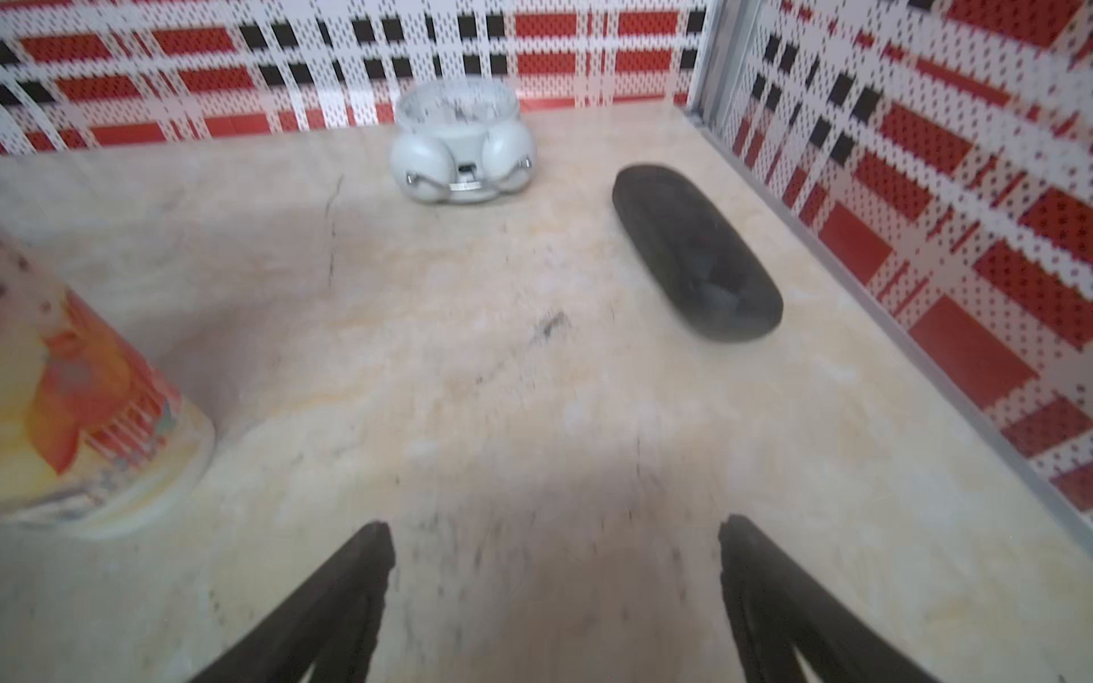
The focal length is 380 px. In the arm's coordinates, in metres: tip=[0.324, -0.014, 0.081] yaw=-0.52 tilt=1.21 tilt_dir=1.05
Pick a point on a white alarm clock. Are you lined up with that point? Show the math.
White alarm clock: at (464, 145)
Spot straight below the gripper: (553, 614)
Gap right in the image: about -0.069 m
Gap up in the image: about 0.277 m
Image right, in the arm's axes = (cos(yaw), sin(yaw)) = (cos(-0.52), sin(-0.52)) = (0.868, -0.497)
Image up, in the arm's axes = (-sin(yaw), cos(yaw)) = (0.497, 0.868)
Move = gap right * image right + gap up * image up = -0.069 * (0.868, -0.497) + 0.277 * (0.497, 0.868) = (0.078, 0.275) m
Target = tip + move = (0.324, -0.014) + (0.078, 0.275) = (0.402, 0.261) m
Distance to move = sqrt(0.078^2 + 0.275^2) = 0.286 m
Lined up (within 0.02 m)? 0.286 >= 0.02, so no
